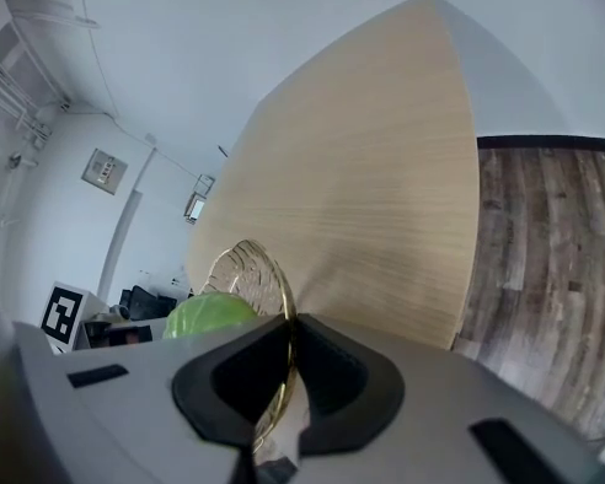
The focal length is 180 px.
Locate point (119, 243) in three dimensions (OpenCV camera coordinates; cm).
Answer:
(-256.7, 7.1, 194.2)

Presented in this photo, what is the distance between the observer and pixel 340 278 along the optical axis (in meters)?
0.184

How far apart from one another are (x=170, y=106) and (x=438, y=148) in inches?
74.74

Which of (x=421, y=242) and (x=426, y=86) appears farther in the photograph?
(x=426, y=86)

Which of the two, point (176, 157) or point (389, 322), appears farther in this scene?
point (176, 157)

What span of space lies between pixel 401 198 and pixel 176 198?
3036 mm

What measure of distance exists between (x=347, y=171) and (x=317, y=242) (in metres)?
0.100

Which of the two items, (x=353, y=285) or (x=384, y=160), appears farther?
(x=384, y=160)

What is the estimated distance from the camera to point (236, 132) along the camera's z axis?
131.8cm

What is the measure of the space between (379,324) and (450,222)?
0.324ft

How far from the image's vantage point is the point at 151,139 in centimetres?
178.4

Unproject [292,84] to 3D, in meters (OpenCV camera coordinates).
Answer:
(-0.033, -0.619, 0.584)

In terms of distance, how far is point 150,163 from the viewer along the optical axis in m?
2.022

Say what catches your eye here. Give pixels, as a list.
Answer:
- plate [251, 274]
- vegetable [207, 316]

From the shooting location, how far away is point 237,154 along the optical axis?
733 millimetres

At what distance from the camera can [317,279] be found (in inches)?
7.97

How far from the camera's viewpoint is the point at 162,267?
94.89 inches

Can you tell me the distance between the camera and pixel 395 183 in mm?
173
